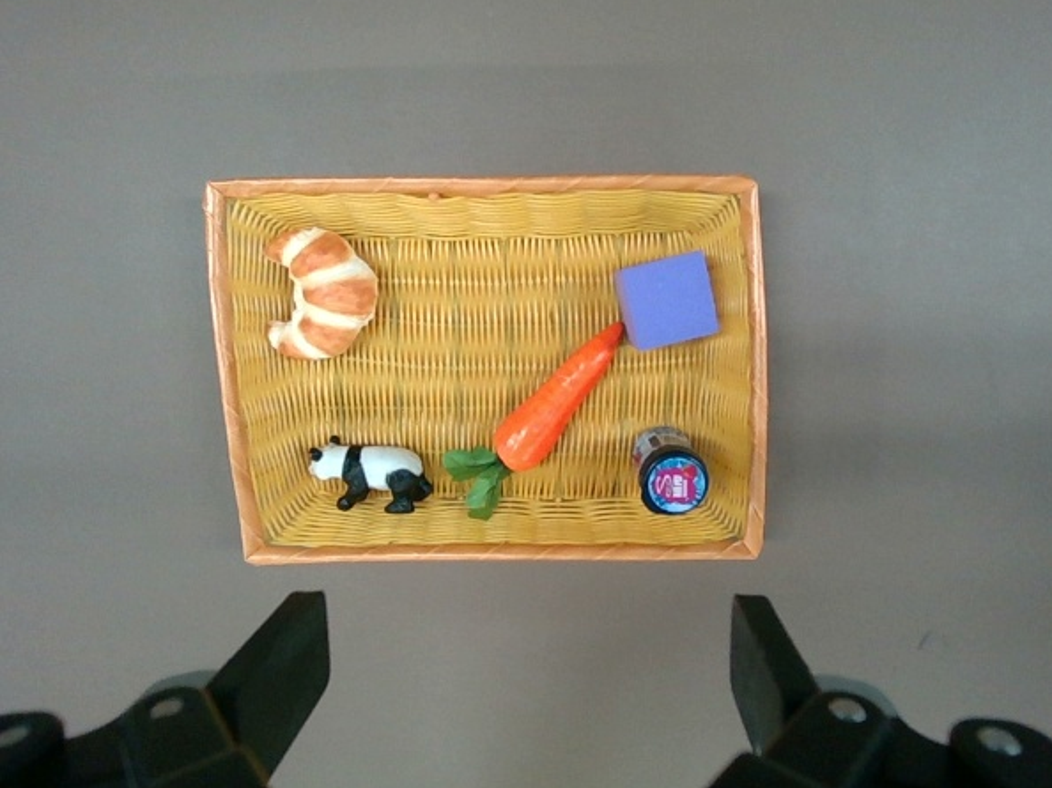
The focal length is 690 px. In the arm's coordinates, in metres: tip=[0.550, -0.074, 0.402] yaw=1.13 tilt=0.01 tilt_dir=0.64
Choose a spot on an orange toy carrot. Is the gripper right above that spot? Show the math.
Orange toy carrot: at (525, 438)
Spot straight below the gripper: (554, 413)
Error right in the picture ≈ -0.023 m
Error up in the picture ≈ -0.017 m
Picture right, in the arm's axes = (cos(yaw), sin(yaw)) = (cos(1.13), sin(1.13)) = (0.427, 0.904)
Picture up, in the arm's axes = (-sin(yaw), cos(yaw)) = (-0.904, 0.427)
Move = error right · picture right + error up · picture up = -0.023 · (0.427, 0.904) + (-0.017) · (-0.904, 0.427) = (0.006, -0.028) m
New position = tip + move = (0.550, -0.074) + (0.006, -0.028) = (0.556, -0.102) m
Length of the move = √(0.006² + (-0.028)²) = 0.029 m
Lined up (within 0.02 m)? 0.029 ≥ 0.02, so no
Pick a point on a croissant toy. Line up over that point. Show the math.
Croissant toy: at (337, 284)
Spot straight below the gripper: (554, 413)
Error right in the picture ≈ -0.156 m
Error up in the picture ≈ 0.101 m
Picture right, in the arm's axes = (cos(yaw), sin(yaw)) = (cos(1.13), sin(1.13)) = (0.427, 0.904)
Picture up, in the arm's axes = (-sin(yaw), cos(yaw)) = (-0.904, 0.427)
Move = error right · picture right + error up · picture up = -0.156 · (0.427, 0.904) + 0.101 · (-0.904, 0.427) = (-0.158, -0.098) m
New position = tip + move = (0.550, -0.074) + (-0.158, -0.098) = (0.392, -0.172) m
Length of the move = √((-0.158)² + (-0.098)²) = 0.186 m
Lined up before moving (within 0.02 m)? 0.186 ≥ 0.02, so no
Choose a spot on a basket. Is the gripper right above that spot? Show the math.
Basket: at (493, 270)
Spot straight below the gripper: (554, 413)
Error right in the picture ≈ -0.047 m
Error up in the picture ≈ 0.112 m
Picture right, in the arm's axes = (cos(yaw), sin(yaw)) = (cos(1.13), sin(1.13)) = (0.427, 0.904)
Picture up, in the arm's axes = (-sin(yaw), cos(yaw)) = (-0.904, 0.427)
Move = error right · picture right + error up · picture up = -0.047 · (0.427, 0.904) + 0.112 · (-0.904, 0.427) = (-0.121, 0.005) m
New position = tip + move = (0.550, -0.074) + (-0.121, 0.005) = (0.429, -0.069) m
Length of the move = √((-0.121)² + 0.005²) = 0.121 m
Lined up (within 0.02 m)? 0.121 ≥ 0.02, so no
